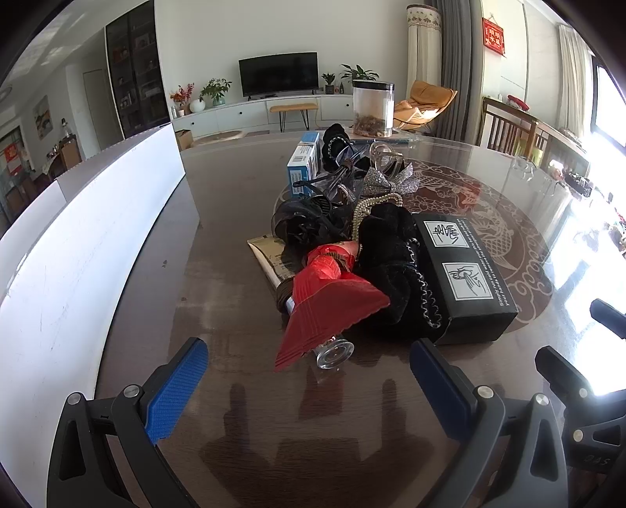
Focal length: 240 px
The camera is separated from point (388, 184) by 248 millimetres.
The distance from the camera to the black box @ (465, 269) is 134 millimetres.
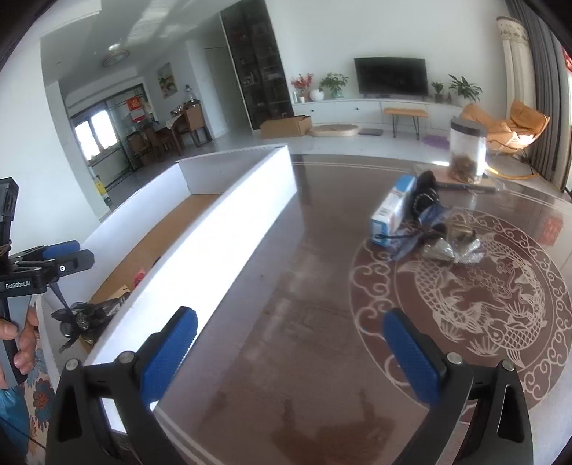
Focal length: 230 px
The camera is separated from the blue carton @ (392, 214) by 271 millimetres.
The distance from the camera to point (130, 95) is 3833 millimetres.
